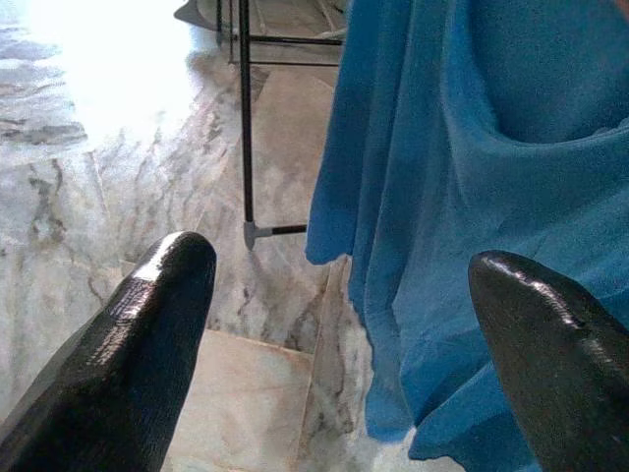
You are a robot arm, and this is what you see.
the spot at pixel [193, 128] distance from lens (centimeters): 100.3
the spot at pixel [184, 105] distance to camera (centimeters): 104.6
depth at the spot at pixel [297, 216] (centimeters): 90.1
depth reading for the spot at pixel [88, 123] (centimeters): 95.3
